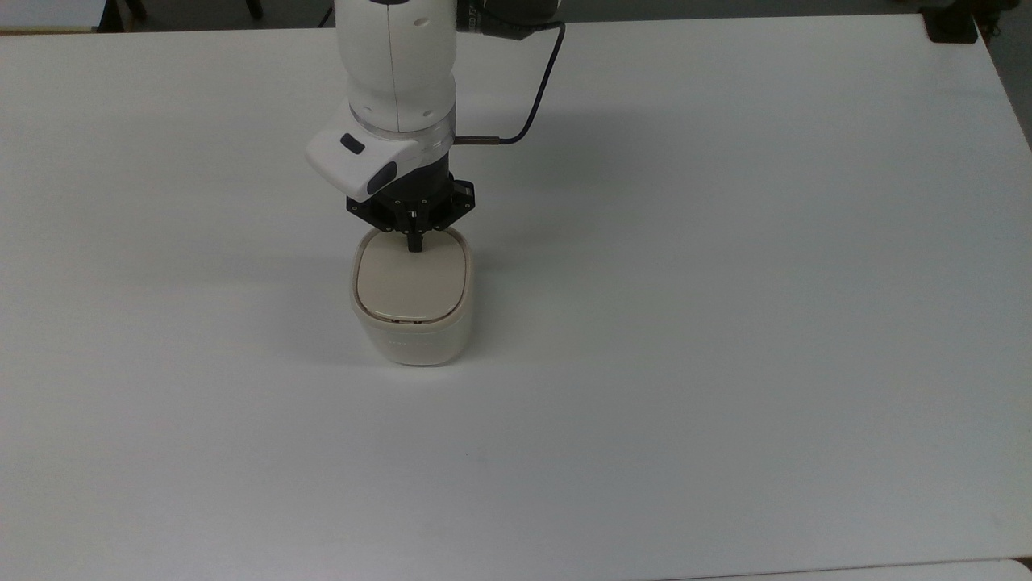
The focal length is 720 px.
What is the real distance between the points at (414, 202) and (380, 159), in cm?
9.0
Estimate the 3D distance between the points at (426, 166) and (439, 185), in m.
0.034
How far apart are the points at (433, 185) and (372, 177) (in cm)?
8.7
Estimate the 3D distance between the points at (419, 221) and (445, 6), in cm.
26.3
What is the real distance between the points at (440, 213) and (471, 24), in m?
0.215
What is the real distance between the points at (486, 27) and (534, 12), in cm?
4.3
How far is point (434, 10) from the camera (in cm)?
47.9
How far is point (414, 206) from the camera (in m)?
0.702
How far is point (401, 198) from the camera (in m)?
0.647
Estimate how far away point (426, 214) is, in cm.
70.4
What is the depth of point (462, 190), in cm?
70.4
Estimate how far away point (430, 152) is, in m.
0.591
